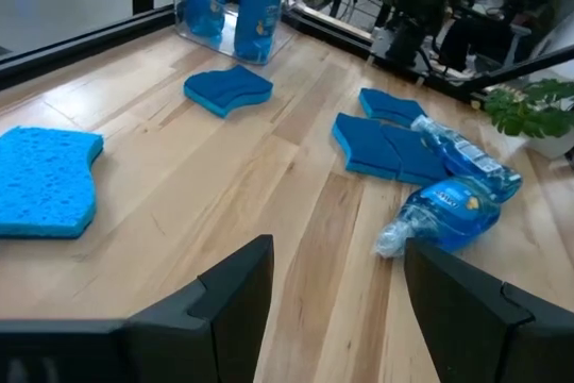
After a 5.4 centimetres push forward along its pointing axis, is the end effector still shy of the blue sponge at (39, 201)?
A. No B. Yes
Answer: B
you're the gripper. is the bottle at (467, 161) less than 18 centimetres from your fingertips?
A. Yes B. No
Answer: B
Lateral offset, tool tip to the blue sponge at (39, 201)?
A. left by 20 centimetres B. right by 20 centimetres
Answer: A
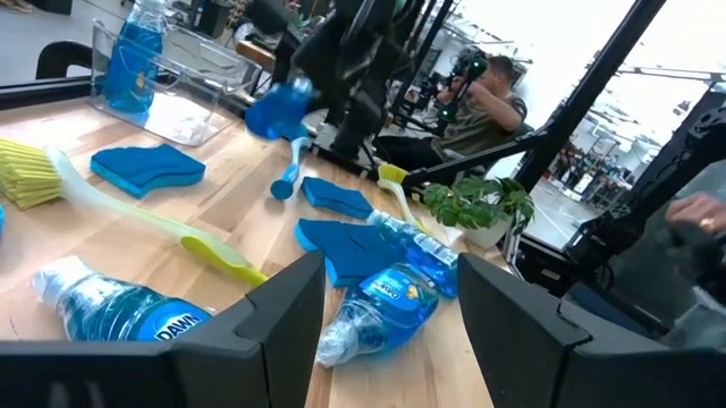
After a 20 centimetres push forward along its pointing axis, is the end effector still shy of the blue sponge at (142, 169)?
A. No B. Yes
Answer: B
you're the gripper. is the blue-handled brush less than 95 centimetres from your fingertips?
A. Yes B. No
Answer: A
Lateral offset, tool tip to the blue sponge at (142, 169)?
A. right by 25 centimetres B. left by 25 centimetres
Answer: B
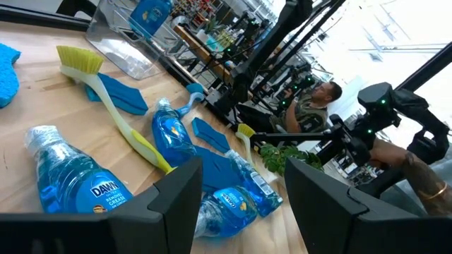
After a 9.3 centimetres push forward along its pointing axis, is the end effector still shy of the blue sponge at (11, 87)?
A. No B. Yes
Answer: B
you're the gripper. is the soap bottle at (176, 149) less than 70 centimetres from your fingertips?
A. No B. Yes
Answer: B
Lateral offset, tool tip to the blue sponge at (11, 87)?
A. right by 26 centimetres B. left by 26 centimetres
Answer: B
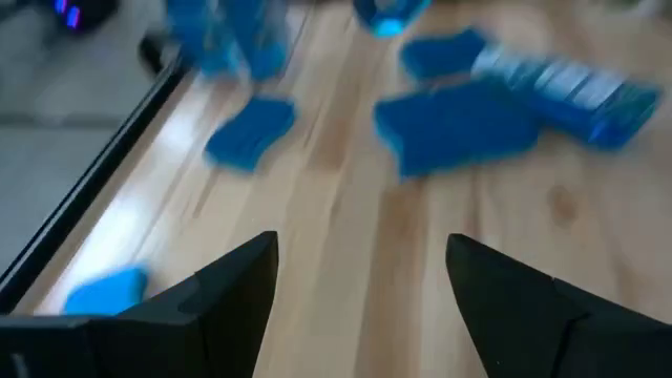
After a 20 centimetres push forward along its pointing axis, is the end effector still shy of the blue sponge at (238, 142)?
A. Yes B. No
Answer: A
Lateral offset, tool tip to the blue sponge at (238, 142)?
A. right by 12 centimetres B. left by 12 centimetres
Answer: B
